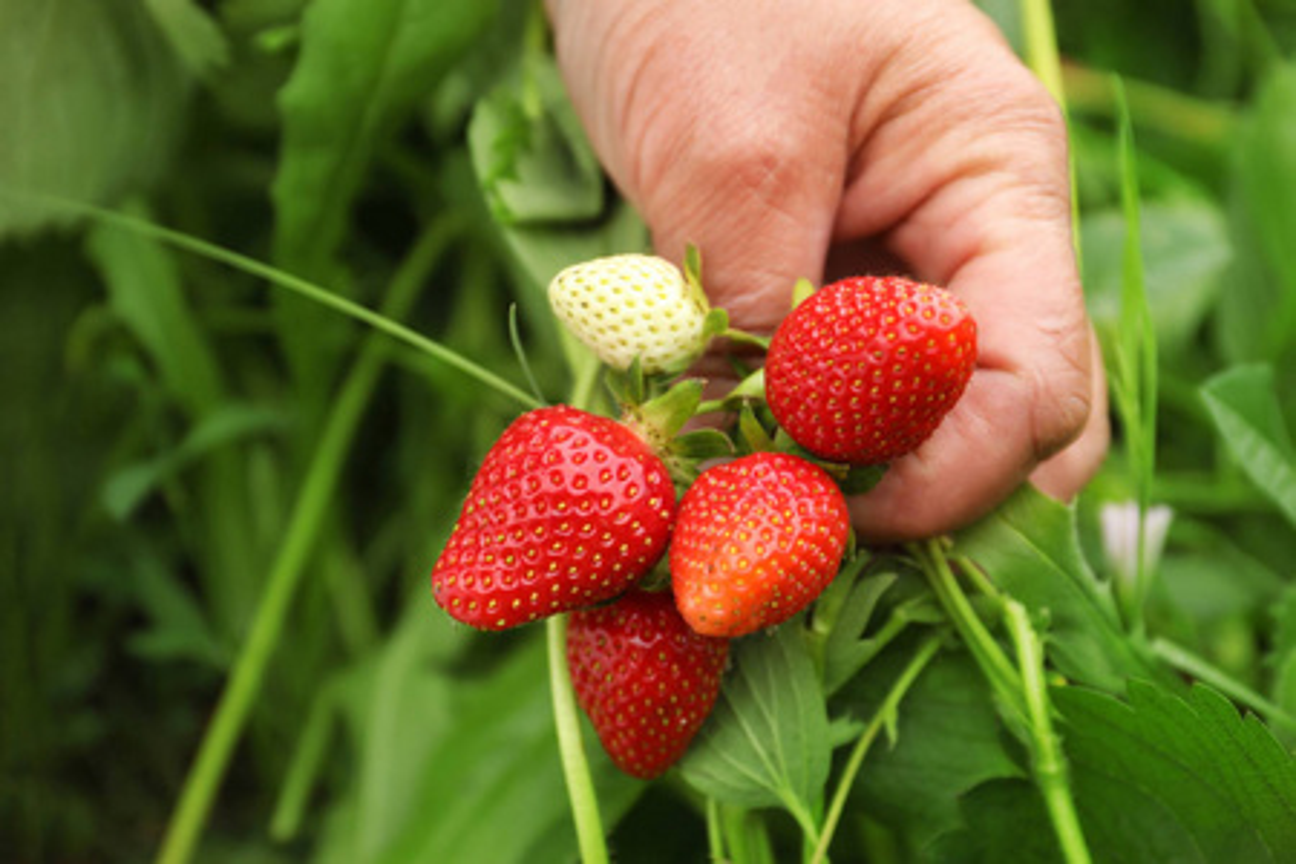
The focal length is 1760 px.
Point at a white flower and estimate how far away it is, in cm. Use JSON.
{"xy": [1127, 537], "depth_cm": 32.8}
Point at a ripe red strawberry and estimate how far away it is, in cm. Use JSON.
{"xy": [554, 522], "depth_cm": 25.1}
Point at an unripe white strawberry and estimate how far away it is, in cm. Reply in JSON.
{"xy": [632, 312], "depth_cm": 26.5}
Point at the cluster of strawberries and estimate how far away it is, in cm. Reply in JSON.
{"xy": [681, 505], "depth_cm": 26.1}
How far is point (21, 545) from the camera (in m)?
0.44
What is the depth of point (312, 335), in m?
0.42
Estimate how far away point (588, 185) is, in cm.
34.4
